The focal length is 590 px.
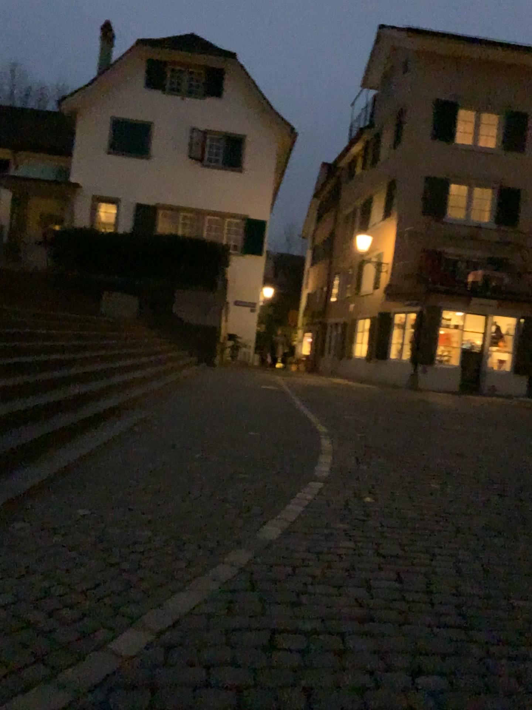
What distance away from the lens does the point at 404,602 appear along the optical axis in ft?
9.86

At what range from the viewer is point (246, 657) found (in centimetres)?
239

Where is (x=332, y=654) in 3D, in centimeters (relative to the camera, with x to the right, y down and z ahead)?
(28, 128, 246)

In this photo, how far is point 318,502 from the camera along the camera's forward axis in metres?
4.67

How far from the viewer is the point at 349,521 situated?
4242 millimetres

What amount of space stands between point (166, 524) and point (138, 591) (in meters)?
0.92

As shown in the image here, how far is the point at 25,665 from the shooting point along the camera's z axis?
86.0 inches

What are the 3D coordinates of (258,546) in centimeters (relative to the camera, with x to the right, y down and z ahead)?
(-4, 122, 362)

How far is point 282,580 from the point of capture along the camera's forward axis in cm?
316

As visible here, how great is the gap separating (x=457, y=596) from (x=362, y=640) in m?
0.80

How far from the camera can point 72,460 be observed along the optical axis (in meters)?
4.78

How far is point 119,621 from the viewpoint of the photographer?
101 inches

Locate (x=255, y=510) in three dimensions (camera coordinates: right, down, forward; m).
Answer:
(-0.07, 1.19, 4.32)

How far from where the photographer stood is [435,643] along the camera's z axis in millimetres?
2619
